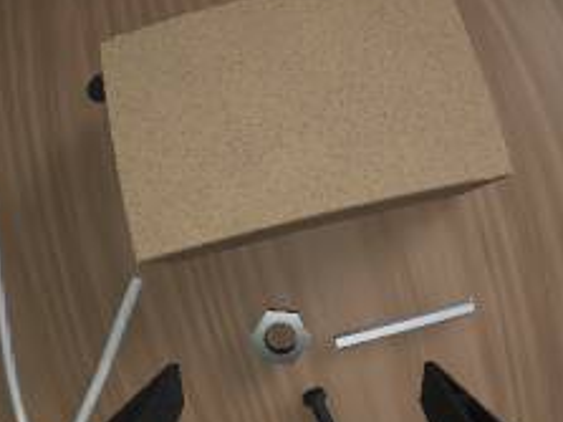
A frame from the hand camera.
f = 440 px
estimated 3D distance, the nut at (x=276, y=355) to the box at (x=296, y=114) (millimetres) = 114
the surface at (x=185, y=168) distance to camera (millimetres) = 173
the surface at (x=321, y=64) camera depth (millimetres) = 176
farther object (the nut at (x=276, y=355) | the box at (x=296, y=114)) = nut
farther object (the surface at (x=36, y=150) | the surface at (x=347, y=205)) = surface at (x=36, y=150)
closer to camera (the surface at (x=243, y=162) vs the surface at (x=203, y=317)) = surface at (x=243, y=162)
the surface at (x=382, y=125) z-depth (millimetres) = 172
